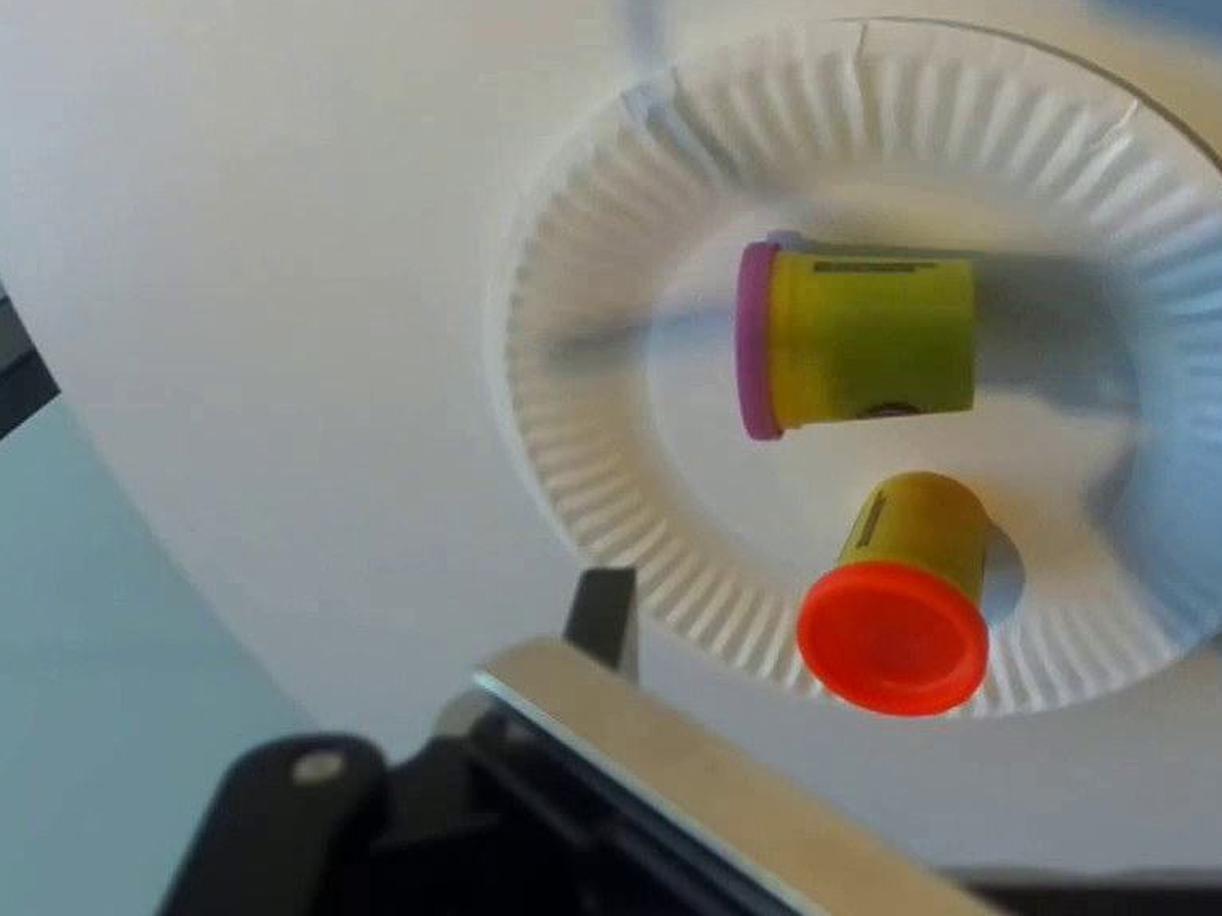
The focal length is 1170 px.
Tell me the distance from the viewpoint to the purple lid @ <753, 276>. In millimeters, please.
273 millimeters
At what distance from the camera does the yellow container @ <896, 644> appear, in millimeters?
307 millimeters
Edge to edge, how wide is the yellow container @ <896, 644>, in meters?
0.043 meters
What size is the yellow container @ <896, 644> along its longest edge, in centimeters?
6.6 centimeters
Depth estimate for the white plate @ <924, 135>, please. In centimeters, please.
27.0 centimeters
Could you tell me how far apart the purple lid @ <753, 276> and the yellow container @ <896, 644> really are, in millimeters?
104 millimeters
